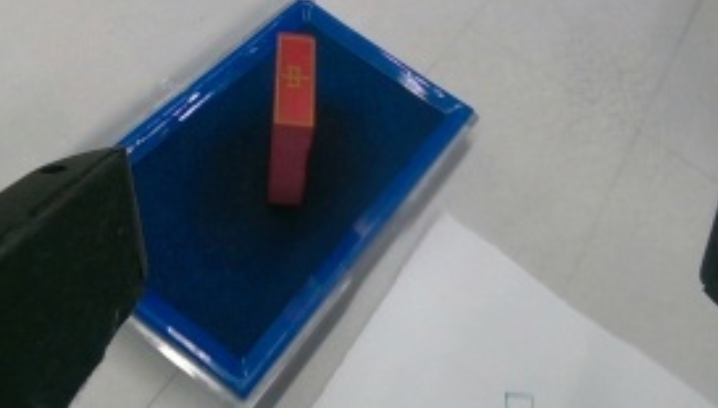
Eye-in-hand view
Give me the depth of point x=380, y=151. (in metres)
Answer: 0.201 m
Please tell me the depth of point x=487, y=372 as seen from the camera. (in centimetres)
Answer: 18.2 cm
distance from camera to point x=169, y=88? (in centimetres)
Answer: 21.6 cm
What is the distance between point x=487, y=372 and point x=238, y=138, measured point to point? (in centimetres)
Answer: 11.3 cm
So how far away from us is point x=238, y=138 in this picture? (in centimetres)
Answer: 19.4 cm
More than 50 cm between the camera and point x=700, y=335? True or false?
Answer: False
